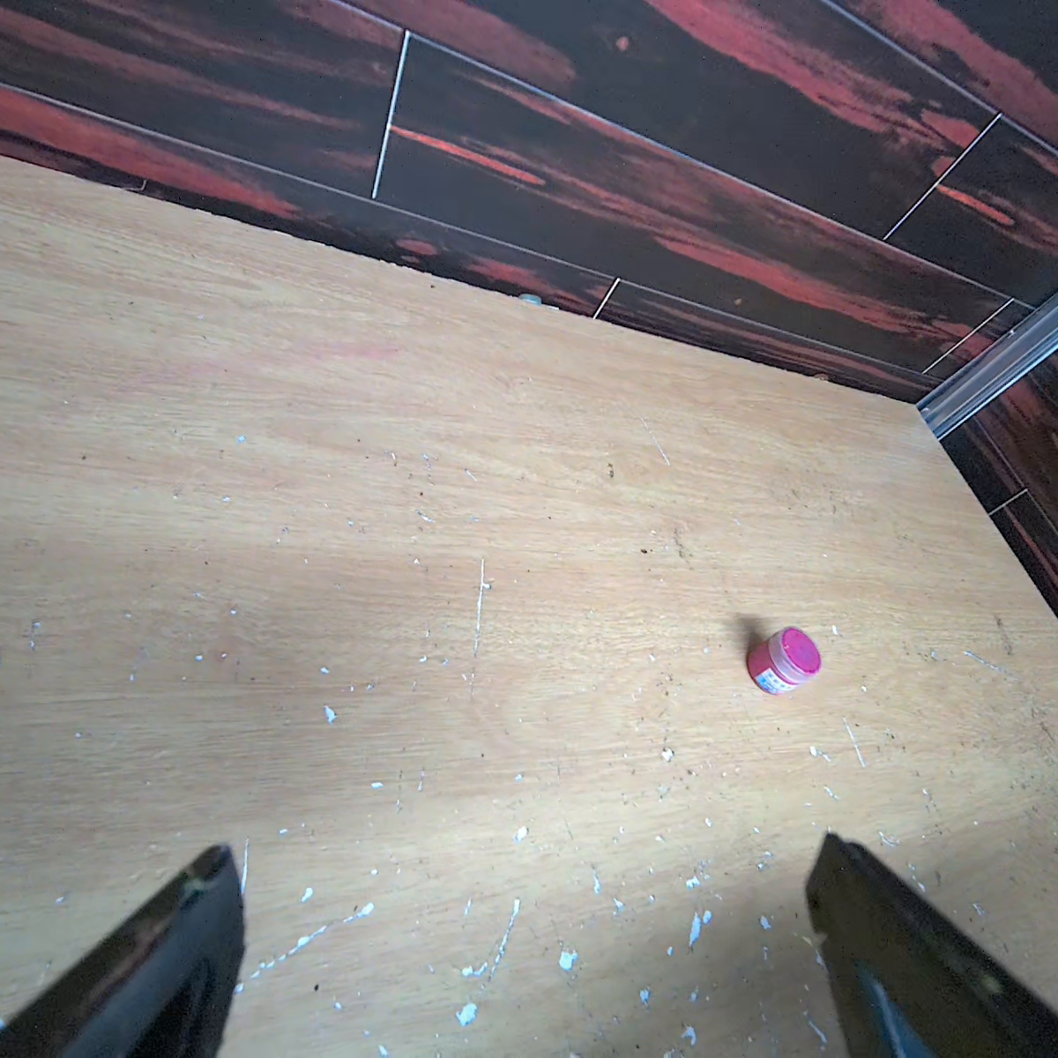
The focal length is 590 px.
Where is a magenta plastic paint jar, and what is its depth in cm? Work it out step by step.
Location: (786, 663)
Edges: (755, 680), (814, 643)
Size in pixels = √((814 - 755)² + (680 - 643)²) = 70 px
True size ≈ 4.3 cm
Distance from the camera = focal length × true size / size in pixels = 590 × 4.3 / 70 = 36.2 cm
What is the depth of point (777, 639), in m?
0.383
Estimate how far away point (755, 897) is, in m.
0.316
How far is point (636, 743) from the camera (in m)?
0.335
